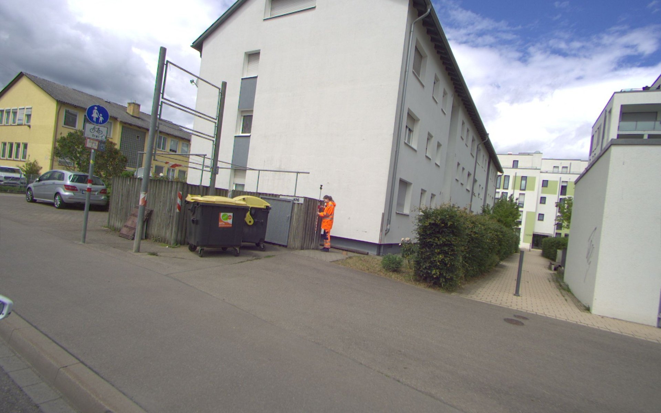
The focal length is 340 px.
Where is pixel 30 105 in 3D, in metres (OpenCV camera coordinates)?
(-28.88, -10.17, 32.51)

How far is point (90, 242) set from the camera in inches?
311

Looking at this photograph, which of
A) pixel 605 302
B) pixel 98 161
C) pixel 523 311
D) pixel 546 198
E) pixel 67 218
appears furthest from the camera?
pixel 546 198

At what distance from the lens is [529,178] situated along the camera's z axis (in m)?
57.7

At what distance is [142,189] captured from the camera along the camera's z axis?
9388mm

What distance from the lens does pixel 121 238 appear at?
9042 mm

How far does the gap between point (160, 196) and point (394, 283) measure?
6.41 meters

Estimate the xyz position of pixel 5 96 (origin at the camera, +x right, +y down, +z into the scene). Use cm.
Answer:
(-3382, -1191, 3520)

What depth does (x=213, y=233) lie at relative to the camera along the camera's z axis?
766 centimetres

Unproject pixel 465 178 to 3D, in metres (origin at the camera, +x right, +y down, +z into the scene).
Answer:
(9.87, -2.68, 25.05)

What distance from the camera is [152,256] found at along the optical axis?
23.9ft

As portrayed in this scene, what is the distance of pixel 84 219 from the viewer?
12.0m

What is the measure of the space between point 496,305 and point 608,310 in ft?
8.25

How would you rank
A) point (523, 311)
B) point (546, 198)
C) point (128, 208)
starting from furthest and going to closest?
point (546, 198) > point (128, 208) > point (523, 311)

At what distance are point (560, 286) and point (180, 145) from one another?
135 ft

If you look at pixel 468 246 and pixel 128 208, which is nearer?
pixel 468 246

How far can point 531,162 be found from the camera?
197 ft

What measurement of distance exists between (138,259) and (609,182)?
10.2m

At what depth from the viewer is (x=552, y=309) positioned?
24.2ft

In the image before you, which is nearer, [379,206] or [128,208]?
[128,208]

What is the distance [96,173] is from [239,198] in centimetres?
1253

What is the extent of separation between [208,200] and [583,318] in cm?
828

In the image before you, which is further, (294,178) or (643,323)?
(294,178)
